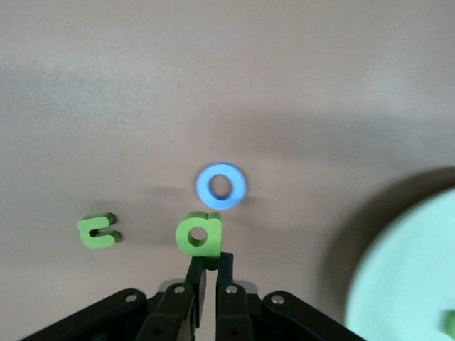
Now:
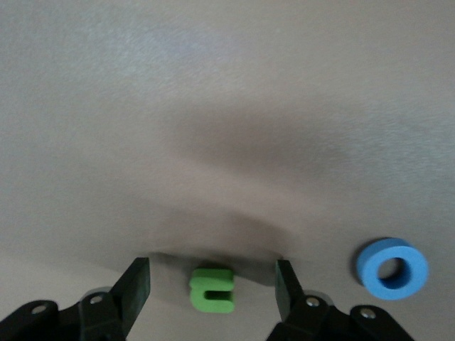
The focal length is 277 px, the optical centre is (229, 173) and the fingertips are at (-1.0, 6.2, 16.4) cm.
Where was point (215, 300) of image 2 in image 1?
[99, 237]
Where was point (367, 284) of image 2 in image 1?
[202, 196]
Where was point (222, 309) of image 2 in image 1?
[105, 243]
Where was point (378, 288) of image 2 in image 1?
[208, 198]
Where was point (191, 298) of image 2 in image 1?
[81, 237]
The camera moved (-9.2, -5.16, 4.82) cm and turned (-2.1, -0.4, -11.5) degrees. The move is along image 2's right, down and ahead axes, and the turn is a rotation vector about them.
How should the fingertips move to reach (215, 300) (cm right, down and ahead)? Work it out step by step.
Match in image 1: (99, 237)
Lens distortion: small
Without the rotation = (99, 237) rotated by (2.1, 0.4, 11.5) degrees = (93, 200)
Disparity in x = 93 - 215 = -122 px
Pixels from centre = 93 - 229 = -136 px
Depth = (focal length * move right - pixels from centre * move ahead) / disparity = (277 * (-9.2) - (-136) * 4.82) / (-122) = (-2548.4 - (-655.52)) / (-122) = -1892.88 / (-122) = 15.5 cm
Right of the camera = (x - centre x) * depth / focal length = (215 - 229) * 15.5 / 277 = -0.8 cm
Down from the camera = (y - centre y) * depth / focal length = (300 - 173) * 15.5 / 277 = 7.1 cm
Offset = (right, down, depth) - fingertips = (-0.8, 7.1, 15.5) - (-1.0, 6.2, 16.4) = (0.2, 0.9, -0.9) cm
Is that point where the fingertips would close? yes
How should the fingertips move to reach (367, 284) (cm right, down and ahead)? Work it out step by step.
Match in image 1: (202, 196)
Lens distortion: small
Without the rotation = (202, 196) rotated by (2.1, 0.4, 11.5) degrees = (201, 180)
Disparity in x = 201 - 367 = -166 px
Pixels from centre = 201 - 229 = -28 px
Depth = (focal length * move right - pixels from centre * move ahead) / disparity = (277 * (-9.2) - (-28) * 4.82) / (-166) = (-2548.4 - (-134.96)) / (-166) = -2413.44 / (-166) = 14.5 cm
Right of the camera = (x - centre x) * depth / focal length = (367 - 229) * 14.5 / 277 = 7.2 cm
Down from the camera = (y - centre y) * depth / focal length = (284 - 173) * 14.5 / 277 = 5.8 cm
Offset = (right, down, depth) - fingertips = (7.2, 5.8, 14.5) - (-1.0, 6.2, 16.4) = (8.2, -0.4, -1.9) cm
Is that point where the fingertips would close? no
